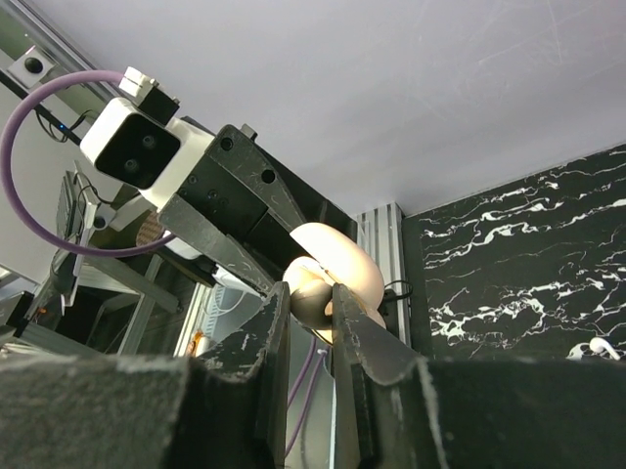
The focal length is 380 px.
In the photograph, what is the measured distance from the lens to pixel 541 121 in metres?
0.626

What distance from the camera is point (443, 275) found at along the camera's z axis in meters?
0.640

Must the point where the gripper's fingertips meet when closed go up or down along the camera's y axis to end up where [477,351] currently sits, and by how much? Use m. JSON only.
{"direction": "down", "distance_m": 0.139}

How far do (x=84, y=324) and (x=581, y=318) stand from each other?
2.938 metres

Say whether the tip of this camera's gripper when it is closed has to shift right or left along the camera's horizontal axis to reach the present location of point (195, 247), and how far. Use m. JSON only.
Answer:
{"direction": "left", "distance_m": 0.069}

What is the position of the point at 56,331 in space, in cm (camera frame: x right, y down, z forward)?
(-156.4, 55.9, 227.5)

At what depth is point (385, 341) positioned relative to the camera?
87 mm

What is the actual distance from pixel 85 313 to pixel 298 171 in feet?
8.558

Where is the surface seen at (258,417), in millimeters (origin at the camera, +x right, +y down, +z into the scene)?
(-10, 32, 68)

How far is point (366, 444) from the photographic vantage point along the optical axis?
0.212 feet

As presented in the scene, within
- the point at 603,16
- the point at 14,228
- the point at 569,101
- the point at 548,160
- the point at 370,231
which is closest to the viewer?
the point at 603,16

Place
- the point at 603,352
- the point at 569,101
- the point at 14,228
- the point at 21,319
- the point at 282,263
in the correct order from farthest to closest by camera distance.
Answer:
the point at 21,319 > the point at 14,228 > the point at 569,101 > the point at 603,352 > the point at 282,263

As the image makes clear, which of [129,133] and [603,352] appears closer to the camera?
[129,133]

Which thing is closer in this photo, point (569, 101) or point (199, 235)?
point (199, 235)

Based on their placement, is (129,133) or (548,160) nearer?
(129,133)

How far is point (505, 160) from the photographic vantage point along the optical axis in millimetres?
681

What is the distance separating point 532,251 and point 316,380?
0.404 m

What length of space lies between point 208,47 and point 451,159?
0.457m

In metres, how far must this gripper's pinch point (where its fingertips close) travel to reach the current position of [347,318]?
0.046

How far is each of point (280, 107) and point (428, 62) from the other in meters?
0.251

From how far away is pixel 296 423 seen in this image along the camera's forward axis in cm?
62.3

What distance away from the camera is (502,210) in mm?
647

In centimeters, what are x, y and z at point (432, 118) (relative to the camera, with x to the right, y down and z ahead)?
(19.5, -20.2, 64.4)

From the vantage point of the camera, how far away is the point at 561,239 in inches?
22.00

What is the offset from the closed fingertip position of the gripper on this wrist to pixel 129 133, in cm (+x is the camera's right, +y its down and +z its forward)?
(-10.5, -7.9, 6.7)

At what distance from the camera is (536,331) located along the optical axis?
0.507 m

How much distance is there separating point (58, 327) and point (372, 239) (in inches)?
96.21
